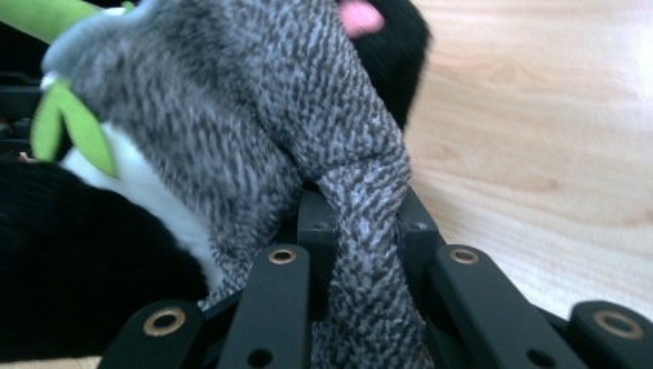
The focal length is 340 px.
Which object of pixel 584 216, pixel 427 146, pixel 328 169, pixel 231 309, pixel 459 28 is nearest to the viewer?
pixel 231 309

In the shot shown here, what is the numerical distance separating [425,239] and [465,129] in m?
0.124

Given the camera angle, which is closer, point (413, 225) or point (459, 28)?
point (413, 225)

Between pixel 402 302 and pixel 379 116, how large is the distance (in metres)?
0.045

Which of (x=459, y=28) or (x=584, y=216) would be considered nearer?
(x=584, y=216)

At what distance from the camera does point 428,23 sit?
23.3 centimetres

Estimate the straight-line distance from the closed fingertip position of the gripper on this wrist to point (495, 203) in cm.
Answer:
8.2

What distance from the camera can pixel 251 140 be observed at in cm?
10.5

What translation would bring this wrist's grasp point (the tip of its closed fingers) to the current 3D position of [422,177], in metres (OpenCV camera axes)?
(0.042, -0.010, 0.063)

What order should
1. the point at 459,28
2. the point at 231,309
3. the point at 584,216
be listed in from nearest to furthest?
the point at 231,309 → the point at 584,216 → the point at 459,28

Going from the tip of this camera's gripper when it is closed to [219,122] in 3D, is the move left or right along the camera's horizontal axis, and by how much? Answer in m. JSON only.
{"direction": "left", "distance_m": 0.041}

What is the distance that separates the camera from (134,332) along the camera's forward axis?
0.174 feet

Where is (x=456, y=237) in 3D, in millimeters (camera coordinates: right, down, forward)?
(60, 25, 154)

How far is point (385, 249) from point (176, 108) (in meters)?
0.073

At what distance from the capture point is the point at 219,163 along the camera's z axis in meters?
0.099

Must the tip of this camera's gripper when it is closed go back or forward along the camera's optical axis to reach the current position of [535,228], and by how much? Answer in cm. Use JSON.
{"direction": "forward", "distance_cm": 3.1}

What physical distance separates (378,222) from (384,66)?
5.0 cm

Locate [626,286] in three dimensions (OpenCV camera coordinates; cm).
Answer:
(11.0, 3.8, 12.2)

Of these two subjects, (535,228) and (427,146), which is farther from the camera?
(427,146)

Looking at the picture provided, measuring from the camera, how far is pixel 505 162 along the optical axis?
16.2 cm

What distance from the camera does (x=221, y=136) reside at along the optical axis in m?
0.102

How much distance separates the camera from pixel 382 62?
103 millimetres

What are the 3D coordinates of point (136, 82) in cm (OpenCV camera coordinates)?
(-5.6, -3.0, 9.9)

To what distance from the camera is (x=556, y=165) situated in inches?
6.01

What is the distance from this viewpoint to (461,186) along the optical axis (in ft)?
0.541

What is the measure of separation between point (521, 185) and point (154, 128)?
153mm

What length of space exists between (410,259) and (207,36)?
0.245 ft
